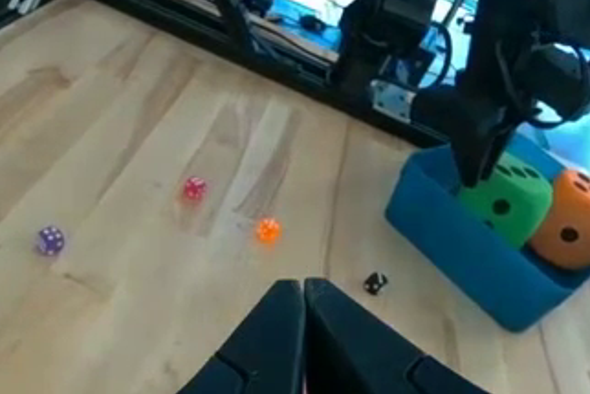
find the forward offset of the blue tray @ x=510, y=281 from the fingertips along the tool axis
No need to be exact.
35 cm forward.
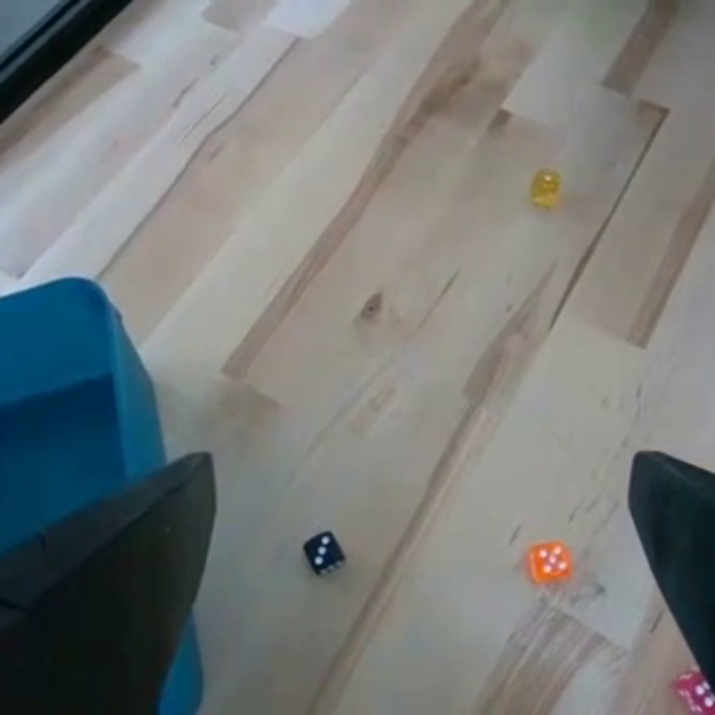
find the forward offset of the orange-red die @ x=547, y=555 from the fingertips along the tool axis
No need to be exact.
13 cm forward.
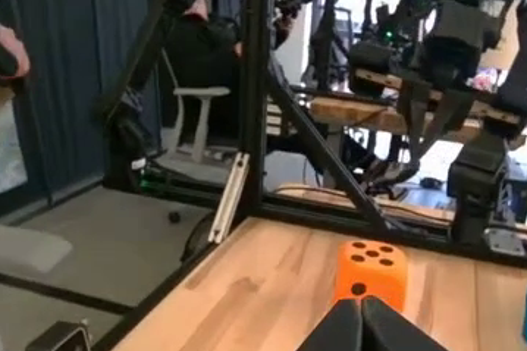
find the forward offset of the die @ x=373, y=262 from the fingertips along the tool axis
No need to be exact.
40 cm forward.
